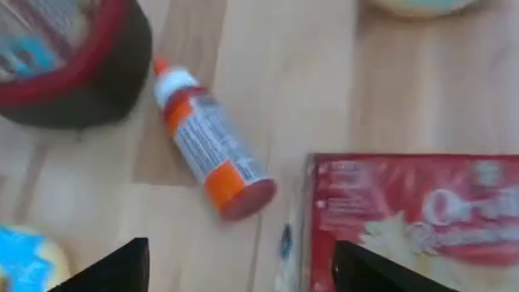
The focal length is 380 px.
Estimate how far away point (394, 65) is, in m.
0.225
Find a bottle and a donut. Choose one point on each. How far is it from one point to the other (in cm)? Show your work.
Bottle: at (235, 181), depth ~ 19.6 cm
Donut: at (11, 266), depth ~ 22.9 cm
Difference across the image ~ 14.1 cm
Depth difference = 22.9 - 19.6 = 3.3 cm
Straight-line distance = sqrt(difference across the image**2 + depth difference**2) = sqrt(14.1**2 + 3.3**2) = 14.5 cm
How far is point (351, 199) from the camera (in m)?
0.196
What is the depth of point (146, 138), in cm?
26.1
